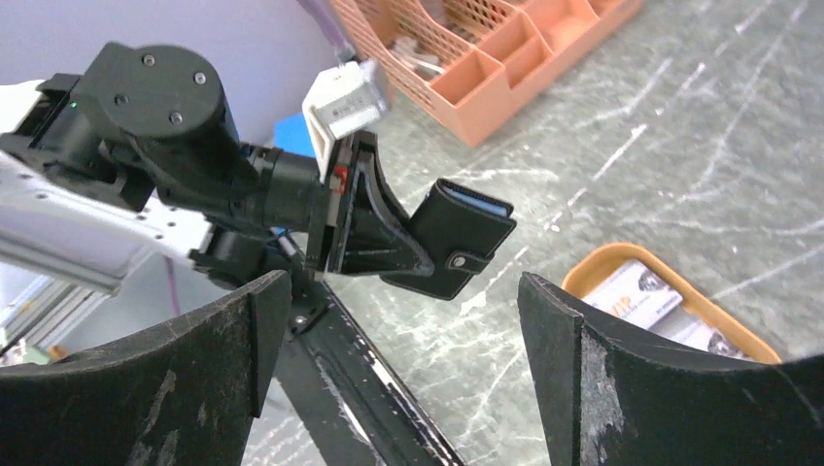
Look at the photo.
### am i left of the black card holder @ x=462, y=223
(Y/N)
Y.

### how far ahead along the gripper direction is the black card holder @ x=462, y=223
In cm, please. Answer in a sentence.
The fingertips would draw even with the black card holder @ x=462, y=223 after a forward move of 13.3 cm.

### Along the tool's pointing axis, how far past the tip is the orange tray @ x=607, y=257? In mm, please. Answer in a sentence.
The forward distance from the fingertips along the approach axis to the orange tray @ x=607, y=257 is 179 mm.

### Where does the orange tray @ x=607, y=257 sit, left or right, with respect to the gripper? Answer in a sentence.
Horizontally, the orange tray @ x=607, y=257 is offset from the gripper to the right.

